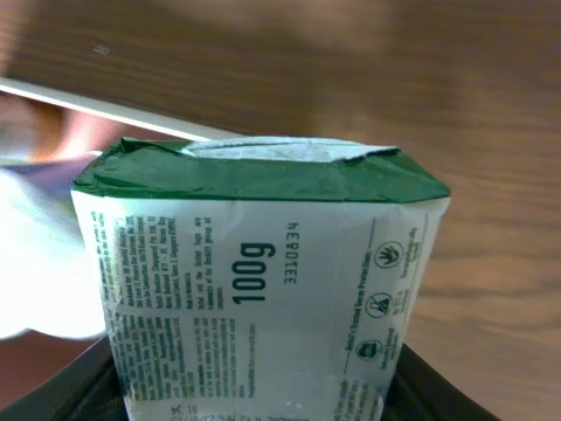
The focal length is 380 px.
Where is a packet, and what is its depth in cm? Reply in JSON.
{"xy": [260, 235], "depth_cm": 5.6}
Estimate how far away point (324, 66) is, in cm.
21.0
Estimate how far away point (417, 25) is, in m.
0.199
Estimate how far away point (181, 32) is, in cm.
21.8
